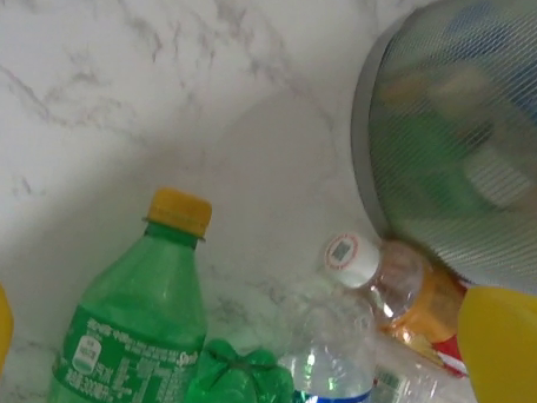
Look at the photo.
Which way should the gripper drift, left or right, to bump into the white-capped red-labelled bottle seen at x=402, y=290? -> right
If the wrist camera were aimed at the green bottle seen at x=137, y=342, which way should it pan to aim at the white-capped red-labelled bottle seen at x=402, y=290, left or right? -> right
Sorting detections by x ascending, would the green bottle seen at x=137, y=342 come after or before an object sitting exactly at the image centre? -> before
